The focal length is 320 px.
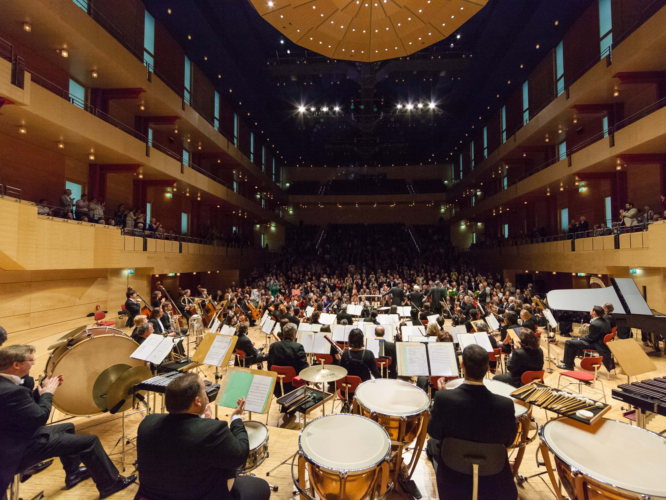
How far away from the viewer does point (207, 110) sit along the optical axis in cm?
1656

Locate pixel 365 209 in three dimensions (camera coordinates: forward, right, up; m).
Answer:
(30.64, 3.19, 3.87)

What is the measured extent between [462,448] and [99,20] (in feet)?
46.0

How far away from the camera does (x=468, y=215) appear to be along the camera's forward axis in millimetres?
22496

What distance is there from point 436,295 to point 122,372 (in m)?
9.61

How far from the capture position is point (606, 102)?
11.1 metres

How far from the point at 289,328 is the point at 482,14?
13238mm

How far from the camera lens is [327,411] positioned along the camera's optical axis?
4762 mm

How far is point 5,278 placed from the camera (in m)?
7.83

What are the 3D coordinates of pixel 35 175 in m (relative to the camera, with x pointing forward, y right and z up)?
(9.52, -8.37, 2.10)

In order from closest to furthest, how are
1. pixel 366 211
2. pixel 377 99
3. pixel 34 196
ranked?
1. pixel 34 196
2. pixel 377 99
3. pixel 366 211

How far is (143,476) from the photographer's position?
1912mm

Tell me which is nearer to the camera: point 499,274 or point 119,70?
point 119,70

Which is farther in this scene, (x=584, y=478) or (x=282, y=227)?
(x=282, y=227)

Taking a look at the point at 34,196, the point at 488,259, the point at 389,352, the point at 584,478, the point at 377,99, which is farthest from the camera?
the point at 488,259

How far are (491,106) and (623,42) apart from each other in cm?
993

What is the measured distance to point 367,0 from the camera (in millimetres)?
3058

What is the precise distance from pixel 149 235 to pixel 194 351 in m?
5.62

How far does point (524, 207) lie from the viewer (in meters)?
18.3

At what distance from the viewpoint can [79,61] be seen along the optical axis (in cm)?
948

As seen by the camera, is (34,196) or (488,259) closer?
(34,196)

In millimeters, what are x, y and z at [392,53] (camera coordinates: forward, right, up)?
(3827, 718, 2343)

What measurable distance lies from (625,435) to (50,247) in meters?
10.6
